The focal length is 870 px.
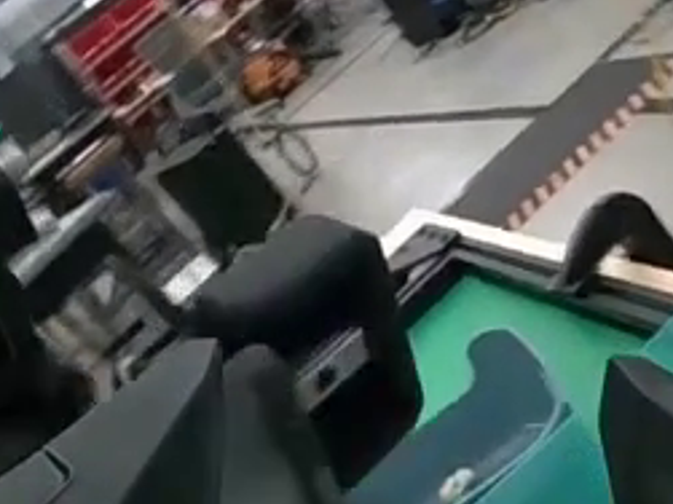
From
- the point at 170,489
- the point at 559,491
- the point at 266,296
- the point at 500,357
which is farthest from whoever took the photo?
the point at 500,357

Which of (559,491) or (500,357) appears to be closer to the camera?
(559,491)

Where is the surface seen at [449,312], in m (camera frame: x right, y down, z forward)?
(0.077, 0.041, 0.594)

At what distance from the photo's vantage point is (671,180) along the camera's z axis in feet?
7.294

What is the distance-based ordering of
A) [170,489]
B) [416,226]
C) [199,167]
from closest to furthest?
[170,489] < [416,226] < [199,167]

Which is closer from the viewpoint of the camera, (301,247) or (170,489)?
(170,489)

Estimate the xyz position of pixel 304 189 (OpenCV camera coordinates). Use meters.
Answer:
(-0.147, -0.292, 4.055)

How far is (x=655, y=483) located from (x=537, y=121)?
309.8cm

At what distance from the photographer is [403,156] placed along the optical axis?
12.000ft

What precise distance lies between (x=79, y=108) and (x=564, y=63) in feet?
7.216

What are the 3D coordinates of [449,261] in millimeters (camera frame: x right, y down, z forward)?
(80, 7, 619)

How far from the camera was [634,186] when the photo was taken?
2330 millimetres

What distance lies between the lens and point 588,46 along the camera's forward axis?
3.258 m

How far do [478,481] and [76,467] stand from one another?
1.266 feet

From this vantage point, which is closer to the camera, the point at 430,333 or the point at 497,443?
the point at 497,443

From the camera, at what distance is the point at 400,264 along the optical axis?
2.159ft

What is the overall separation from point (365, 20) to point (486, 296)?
4.283 meters

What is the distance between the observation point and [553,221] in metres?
2.472

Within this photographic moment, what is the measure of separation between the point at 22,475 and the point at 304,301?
11.7 cm

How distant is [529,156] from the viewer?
288.4 cm

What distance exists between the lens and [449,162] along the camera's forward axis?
327.8 centimetres

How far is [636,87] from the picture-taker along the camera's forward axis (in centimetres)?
276.1
